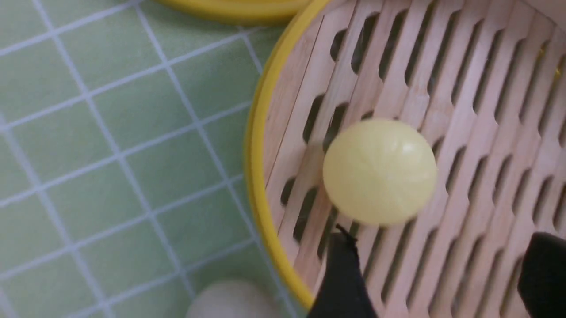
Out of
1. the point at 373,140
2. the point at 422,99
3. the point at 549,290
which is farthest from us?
the point at 422,99

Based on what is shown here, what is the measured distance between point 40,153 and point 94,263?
6.9 centimetres

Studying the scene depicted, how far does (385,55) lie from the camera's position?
0.221 meters

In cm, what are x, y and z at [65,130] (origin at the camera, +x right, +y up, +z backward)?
(-12.2, 1.9, -22.3)

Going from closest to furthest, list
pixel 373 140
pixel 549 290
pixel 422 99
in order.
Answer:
1. pixel 549 290
2. pixel 373 140
3. pixel 422 99

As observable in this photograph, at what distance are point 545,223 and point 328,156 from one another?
0.137 meters

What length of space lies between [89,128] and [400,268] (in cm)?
18.9

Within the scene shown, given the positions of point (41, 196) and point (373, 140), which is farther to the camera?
point (41, 196)

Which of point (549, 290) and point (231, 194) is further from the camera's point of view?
point (231, 194)

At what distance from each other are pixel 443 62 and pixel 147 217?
0.189m

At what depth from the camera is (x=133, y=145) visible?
0.227m

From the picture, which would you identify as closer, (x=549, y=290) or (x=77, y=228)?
(x=549, y=290)

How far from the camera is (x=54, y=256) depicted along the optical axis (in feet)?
0.737

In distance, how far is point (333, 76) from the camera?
21.2 centimetres

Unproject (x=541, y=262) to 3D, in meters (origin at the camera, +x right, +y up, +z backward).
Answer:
(0.065, -0.025, -0.101)

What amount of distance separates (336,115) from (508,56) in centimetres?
10.4

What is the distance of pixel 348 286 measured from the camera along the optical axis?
0.089m

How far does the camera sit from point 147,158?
9.00 inches

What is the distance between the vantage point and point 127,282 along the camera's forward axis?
0.753 ft

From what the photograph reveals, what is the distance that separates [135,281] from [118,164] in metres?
0.068

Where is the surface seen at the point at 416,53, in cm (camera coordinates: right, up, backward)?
(7.3, 6.1, -22.3)

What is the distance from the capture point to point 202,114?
232 mm

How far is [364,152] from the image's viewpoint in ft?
0.604
